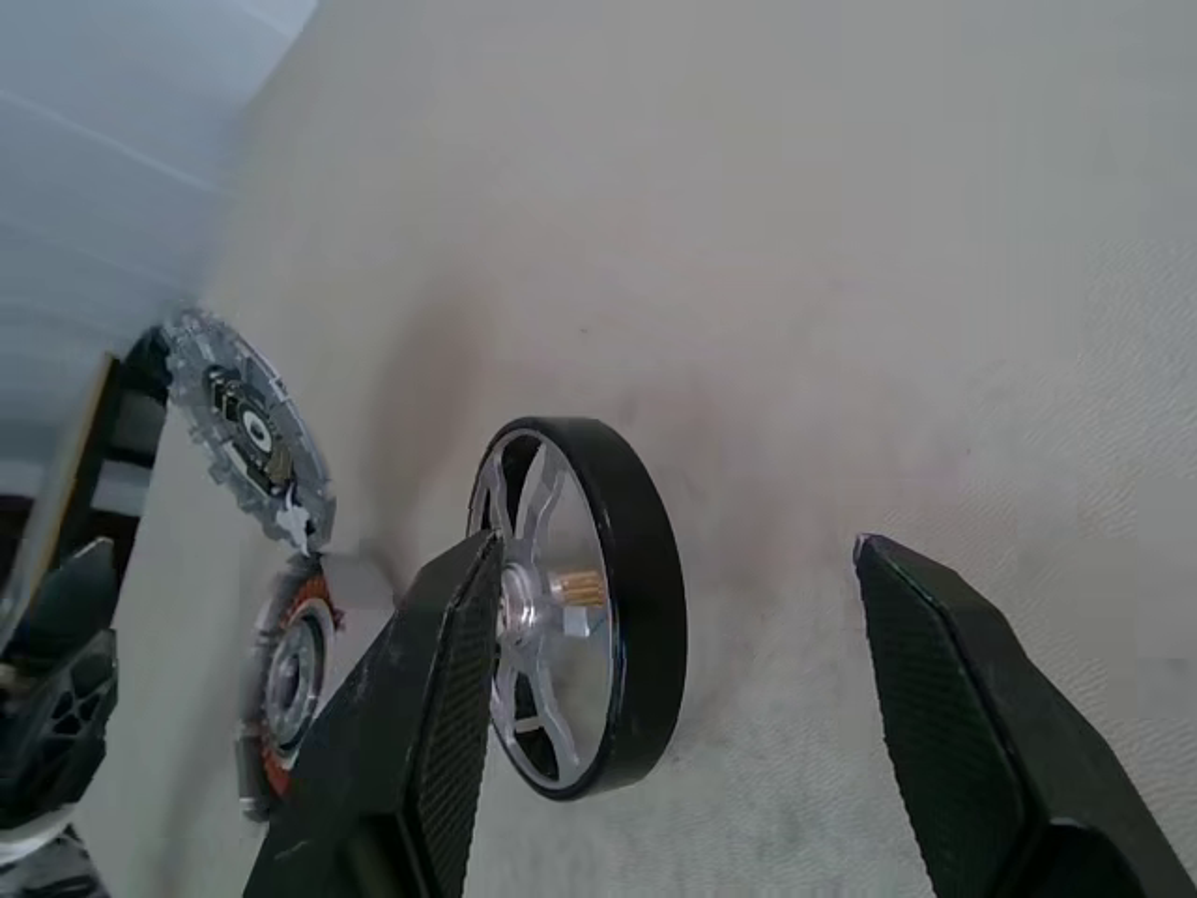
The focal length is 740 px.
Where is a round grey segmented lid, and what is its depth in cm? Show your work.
Location: (251, 431)
Edges: (184, 309), (311, 550)
Apparent span = √((311 - 184)² + (550 - 309)²) = 272 px
Actual span ≈ 9.0 cm
Distance = focal length × actual span / apparent span = 740 × 9.0 / 272 = 24.5 cm
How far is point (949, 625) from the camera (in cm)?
8.0
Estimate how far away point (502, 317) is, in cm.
23.9
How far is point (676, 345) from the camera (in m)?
0.173
